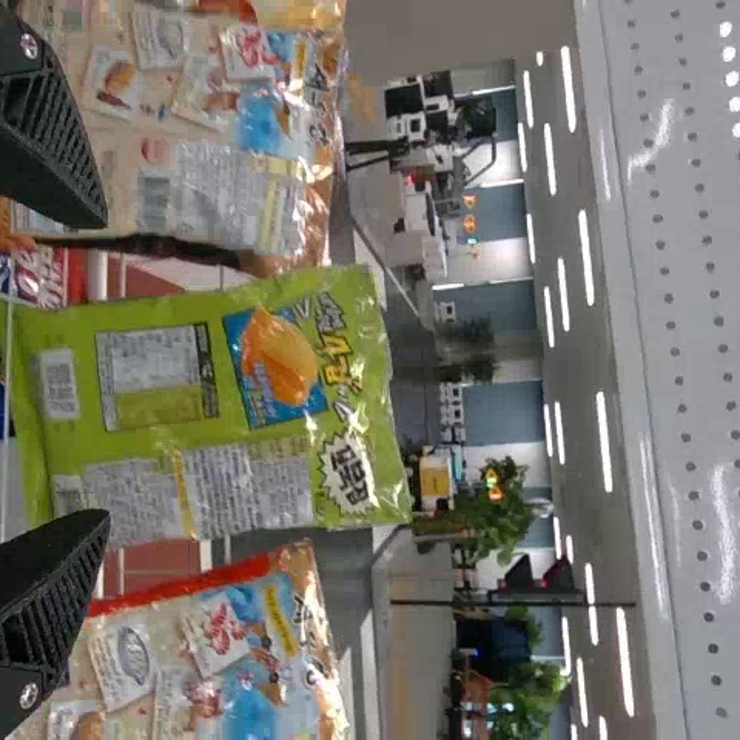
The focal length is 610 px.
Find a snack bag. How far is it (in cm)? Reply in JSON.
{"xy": [195, 415], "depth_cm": 35.1}
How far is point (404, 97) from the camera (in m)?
6.86
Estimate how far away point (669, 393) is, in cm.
34.1
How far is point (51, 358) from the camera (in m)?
0.35
